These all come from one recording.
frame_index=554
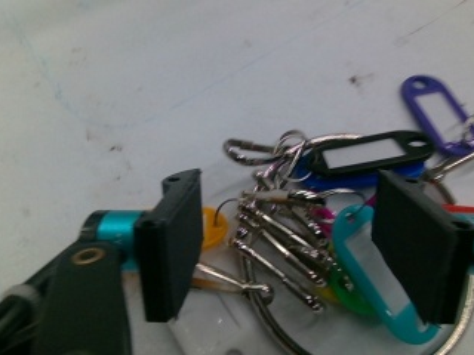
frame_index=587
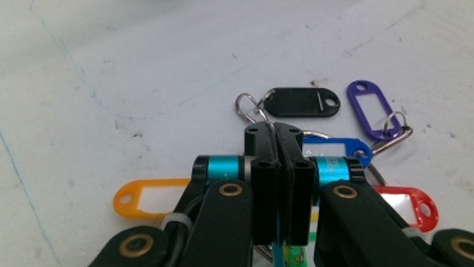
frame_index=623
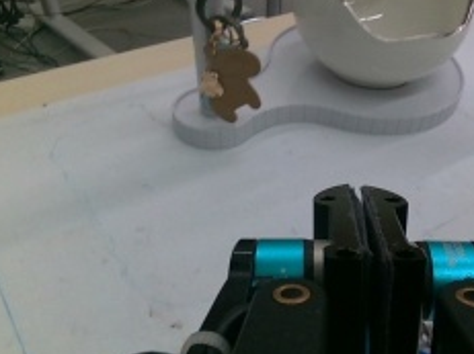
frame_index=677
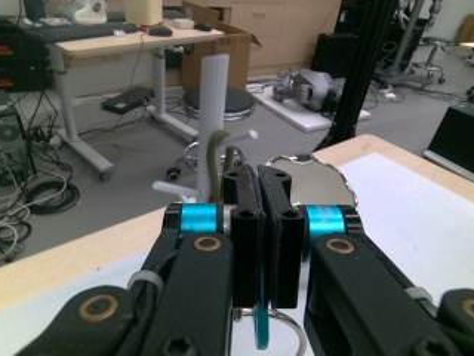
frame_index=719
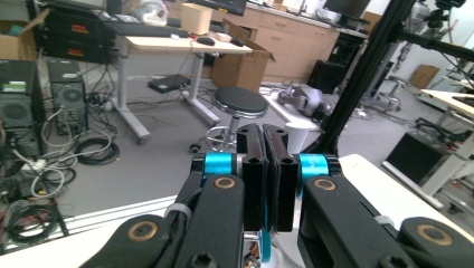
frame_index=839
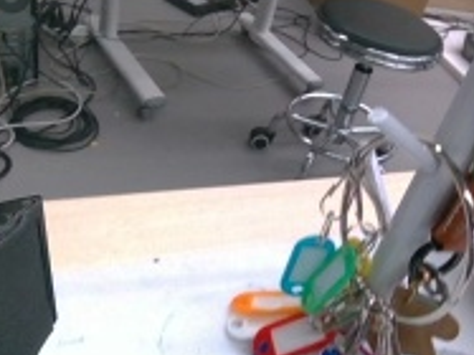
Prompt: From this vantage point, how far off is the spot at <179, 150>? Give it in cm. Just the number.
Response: 149.5

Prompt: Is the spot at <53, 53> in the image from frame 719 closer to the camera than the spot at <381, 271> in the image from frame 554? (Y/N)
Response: N

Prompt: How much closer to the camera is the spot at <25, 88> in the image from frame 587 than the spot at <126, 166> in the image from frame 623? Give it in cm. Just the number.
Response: 12.5

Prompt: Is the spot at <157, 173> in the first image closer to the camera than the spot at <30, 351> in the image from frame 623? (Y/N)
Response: Y

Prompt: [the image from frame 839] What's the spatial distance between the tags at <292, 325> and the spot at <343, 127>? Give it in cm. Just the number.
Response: 126.0

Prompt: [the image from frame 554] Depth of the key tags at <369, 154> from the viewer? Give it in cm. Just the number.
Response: 12.0

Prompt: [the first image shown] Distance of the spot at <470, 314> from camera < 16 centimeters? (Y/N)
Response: Y

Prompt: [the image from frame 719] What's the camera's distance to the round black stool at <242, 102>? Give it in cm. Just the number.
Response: 132.1

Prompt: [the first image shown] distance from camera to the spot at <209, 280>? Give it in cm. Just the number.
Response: 11.2

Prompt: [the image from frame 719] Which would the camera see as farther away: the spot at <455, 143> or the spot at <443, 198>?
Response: spot at <455, 143>

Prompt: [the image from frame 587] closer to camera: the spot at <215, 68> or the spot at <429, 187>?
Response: spot at <429, 187>

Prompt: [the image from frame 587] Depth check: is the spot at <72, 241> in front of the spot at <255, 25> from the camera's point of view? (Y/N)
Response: Y

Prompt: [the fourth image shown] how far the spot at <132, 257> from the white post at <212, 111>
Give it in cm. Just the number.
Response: 23.9

